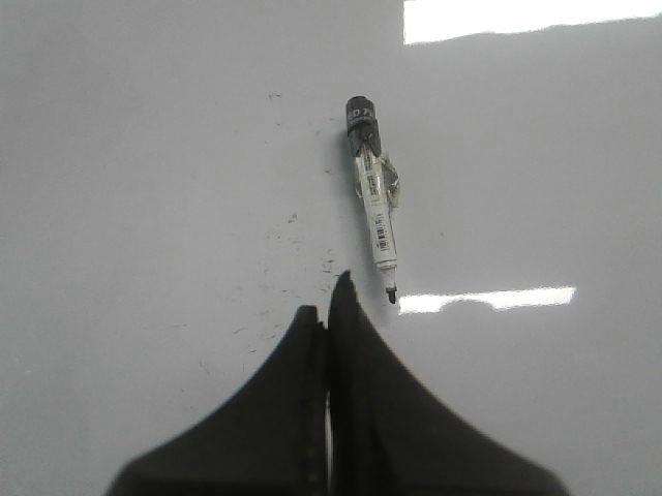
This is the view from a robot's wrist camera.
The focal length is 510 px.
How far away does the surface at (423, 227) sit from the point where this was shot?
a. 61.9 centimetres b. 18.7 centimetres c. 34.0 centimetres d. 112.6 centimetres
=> c
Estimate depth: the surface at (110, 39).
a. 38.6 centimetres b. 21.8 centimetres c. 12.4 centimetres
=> a
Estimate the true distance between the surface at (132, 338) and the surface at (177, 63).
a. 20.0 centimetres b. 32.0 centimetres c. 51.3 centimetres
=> a
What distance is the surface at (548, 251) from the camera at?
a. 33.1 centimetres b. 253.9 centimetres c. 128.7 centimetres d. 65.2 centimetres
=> a
